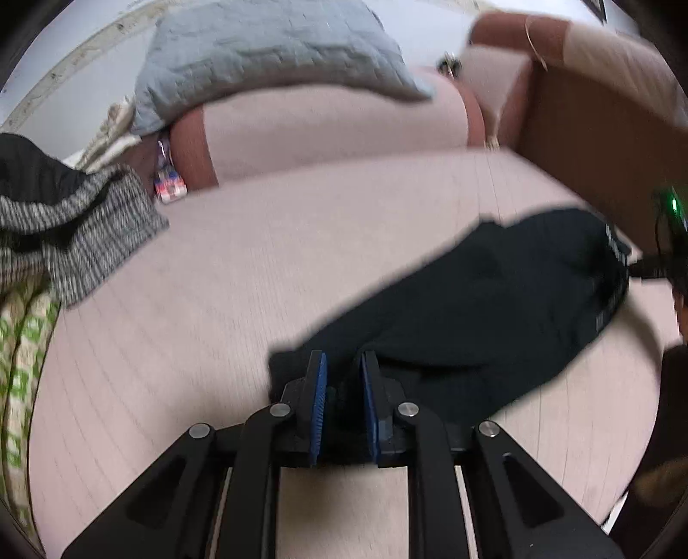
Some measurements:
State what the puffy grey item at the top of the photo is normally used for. Resting or supporting the head
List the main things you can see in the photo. A black garment, a pale pink sofa with bolsters, a grey cushion, a checked cloth, a green patterned cloth and two grippers are in view.
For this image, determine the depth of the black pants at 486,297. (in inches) 8 inches
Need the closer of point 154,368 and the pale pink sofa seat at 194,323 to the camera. Point 154,368
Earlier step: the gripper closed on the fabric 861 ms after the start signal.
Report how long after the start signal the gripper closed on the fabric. 861 ms
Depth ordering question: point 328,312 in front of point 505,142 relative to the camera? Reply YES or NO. YES
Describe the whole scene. A dark piece of clothing lies stretched across a pale pink sofa seat, with a black gripper in front and another gripping device at the right edge. A grey pillow rests on top of the sofa's pink and brown back cushion. Folded or draped fabrics, including a checked one and a green patterned one, are on the left.
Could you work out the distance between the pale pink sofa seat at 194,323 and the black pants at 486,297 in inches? 11 inches
